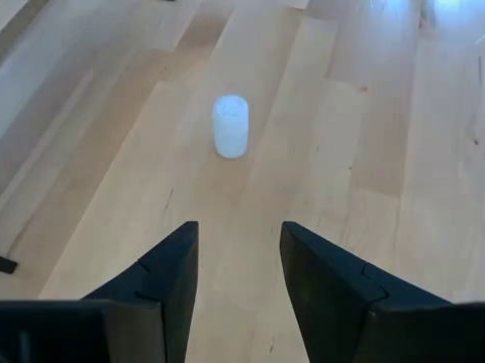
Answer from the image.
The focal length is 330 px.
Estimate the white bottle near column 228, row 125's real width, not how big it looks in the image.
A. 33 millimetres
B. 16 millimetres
A.
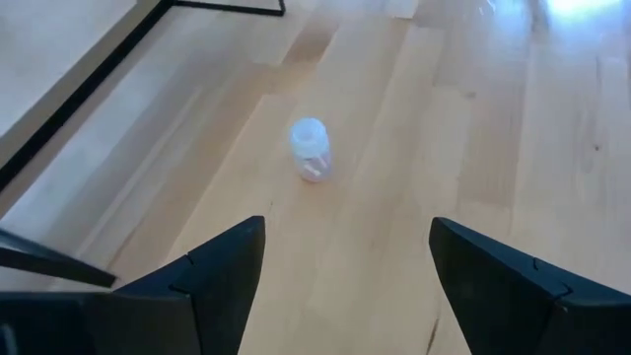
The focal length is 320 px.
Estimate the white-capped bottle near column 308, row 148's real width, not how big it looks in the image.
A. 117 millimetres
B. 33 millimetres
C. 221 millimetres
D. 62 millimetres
B.
